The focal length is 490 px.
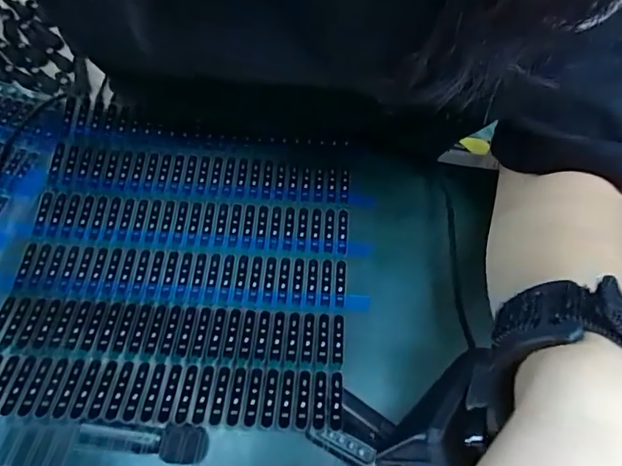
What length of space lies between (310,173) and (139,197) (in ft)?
0.385

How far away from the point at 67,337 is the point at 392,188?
22.1 cm

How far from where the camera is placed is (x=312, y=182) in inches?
13.36

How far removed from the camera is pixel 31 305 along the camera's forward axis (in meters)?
0.302

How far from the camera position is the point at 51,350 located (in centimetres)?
28.5

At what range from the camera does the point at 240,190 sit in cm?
33.7

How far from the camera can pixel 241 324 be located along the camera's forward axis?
0.296 metres

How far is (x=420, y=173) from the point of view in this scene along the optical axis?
33.6cm

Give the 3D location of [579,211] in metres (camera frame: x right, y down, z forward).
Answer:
(0.137, -0.011, 0.242)

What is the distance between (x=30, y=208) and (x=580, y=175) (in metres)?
0.336

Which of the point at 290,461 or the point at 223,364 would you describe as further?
the point at 223,364

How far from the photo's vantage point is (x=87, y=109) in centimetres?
35.3

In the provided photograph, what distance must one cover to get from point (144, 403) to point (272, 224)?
0.130 meters

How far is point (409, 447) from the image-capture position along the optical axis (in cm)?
15.6

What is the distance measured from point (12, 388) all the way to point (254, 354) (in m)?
0.128

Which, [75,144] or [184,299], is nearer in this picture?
[184,299]

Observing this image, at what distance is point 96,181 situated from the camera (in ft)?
1.112

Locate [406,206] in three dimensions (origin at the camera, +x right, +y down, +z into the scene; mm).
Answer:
(66, -19, 330)

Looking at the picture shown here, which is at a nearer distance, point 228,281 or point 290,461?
point 290,461

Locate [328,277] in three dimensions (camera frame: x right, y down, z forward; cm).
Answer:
(1.1, 2.8, 31.1)

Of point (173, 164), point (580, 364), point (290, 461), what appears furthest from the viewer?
point (173, 164)

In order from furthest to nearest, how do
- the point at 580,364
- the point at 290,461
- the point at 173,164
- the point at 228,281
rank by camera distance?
the point at 173,164
the point at 228,281
the point at 290,461
the point at 580,364

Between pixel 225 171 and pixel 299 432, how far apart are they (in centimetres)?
17.9
